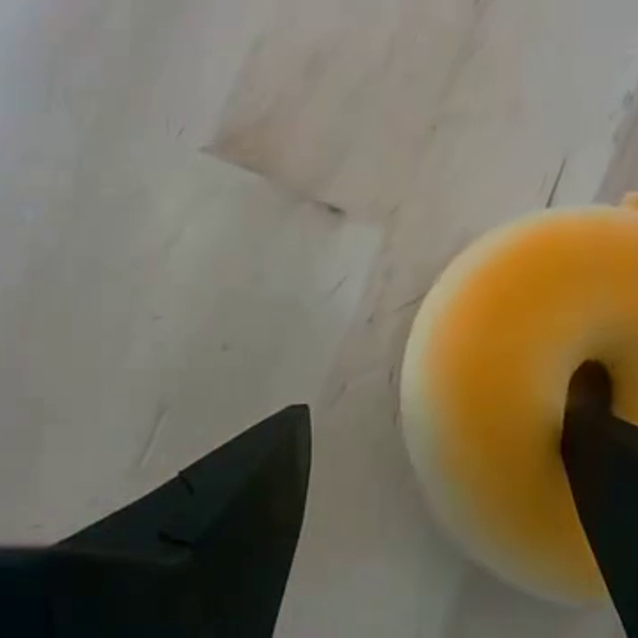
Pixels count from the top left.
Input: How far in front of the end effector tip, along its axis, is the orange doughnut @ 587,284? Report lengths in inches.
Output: 0.5 inches
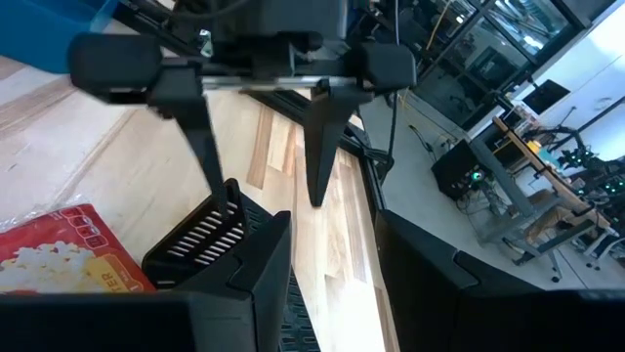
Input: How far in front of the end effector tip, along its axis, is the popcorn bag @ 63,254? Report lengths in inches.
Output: 2.9 inches
